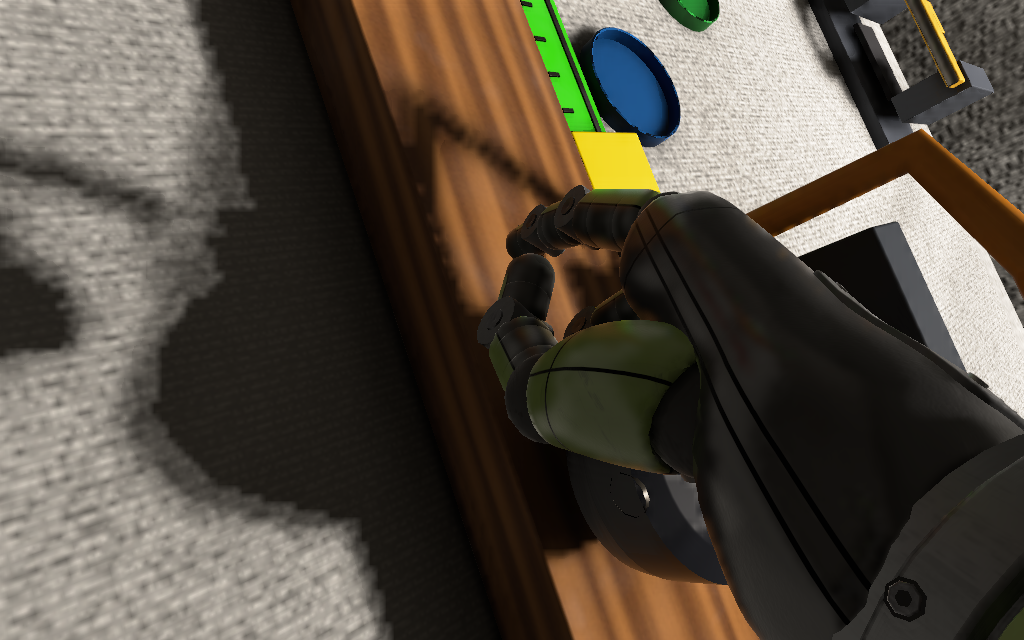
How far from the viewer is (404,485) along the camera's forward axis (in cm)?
27.6

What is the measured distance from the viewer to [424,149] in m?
0.269

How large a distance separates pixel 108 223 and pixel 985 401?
0.950 ft

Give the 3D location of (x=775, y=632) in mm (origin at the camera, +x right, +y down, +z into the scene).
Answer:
(35, 41, 74)

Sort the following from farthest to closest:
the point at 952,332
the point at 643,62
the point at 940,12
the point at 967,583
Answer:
the point at 940,12
the point at 952,332
the point at 643,62
the point at 967,583

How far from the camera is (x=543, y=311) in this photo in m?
0.170

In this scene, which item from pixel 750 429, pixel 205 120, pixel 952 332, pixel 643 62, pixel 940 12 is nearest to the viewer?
pixel 750 429

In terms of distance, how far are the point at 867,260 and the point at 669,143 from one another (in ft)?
0.828

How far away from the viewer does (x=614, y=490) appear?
200 millimetres

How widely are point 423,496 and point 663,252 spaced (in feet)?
0.674

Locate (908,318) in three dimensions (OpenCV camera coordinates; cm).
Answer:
(20.3, -0.1, 28.8)

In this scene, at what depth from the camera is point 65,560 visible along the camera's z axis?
0.199 m

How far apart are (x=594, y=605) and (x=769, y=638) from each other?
0.617ft

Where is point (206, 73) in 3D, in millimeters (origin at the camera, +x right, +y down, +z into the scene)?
(-154, -124, 283)

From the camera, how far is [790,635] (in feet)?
0.234

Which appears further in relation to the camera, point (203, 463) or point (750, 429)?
point (203, 463)

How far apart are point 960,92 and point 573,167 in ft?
2.400

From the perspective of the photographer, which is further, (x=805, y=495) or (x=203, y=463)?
(x=203, y=463)

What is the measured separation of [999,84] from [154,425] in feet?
5.195

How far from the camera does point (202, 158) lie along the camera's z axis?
0.882ft

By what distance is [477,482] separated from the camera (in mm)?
267

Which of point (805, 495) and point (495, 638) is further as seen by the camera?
point (495, 638)

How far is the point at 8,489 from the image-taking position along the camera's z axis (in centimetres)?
19.6
